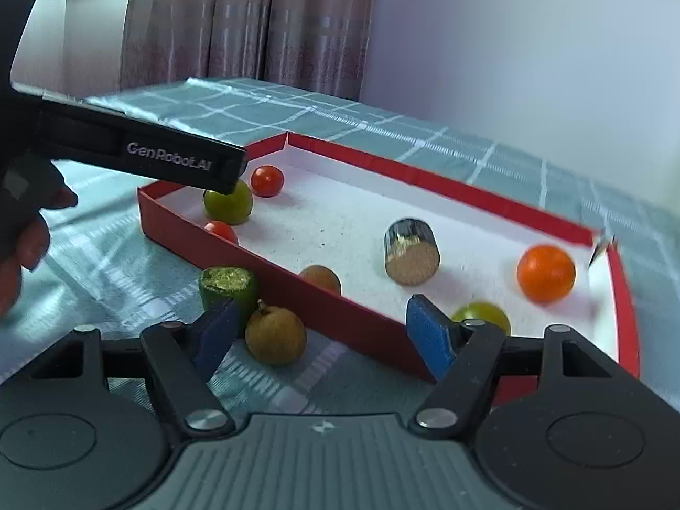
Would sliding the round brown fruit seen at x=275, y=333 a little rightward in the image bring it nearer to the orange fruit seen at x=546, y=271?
yes
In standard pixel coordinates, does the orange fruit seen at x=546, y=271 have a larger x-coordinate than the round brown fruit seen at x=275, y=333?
yes
